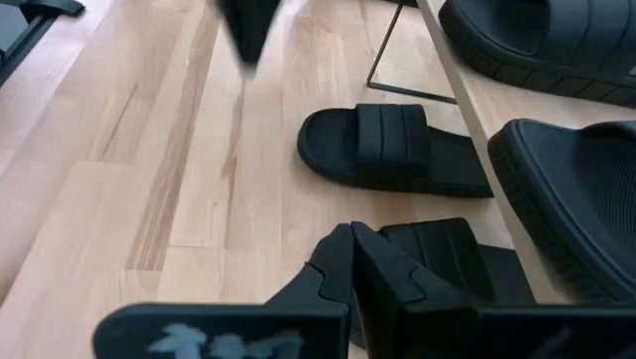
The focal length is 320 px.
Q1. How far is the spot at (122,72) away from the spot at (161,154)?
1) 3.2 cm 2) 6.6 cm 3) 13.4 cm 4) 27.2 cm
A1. 3)

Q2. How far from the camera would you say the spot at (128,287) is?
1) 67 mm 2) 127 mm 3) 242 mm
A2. 3)

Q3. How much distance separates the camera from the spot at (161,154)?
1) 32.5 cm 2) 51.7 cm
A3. 1)

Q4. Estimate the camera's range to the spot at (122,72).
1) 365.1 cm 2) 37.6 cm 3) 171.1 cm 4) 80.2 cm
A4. 2)

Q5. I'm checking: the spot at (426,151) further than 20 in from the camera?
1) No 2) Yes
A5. 1)

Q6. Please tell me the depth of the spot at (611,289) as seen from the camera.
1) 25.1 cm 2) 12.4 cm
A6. 2)

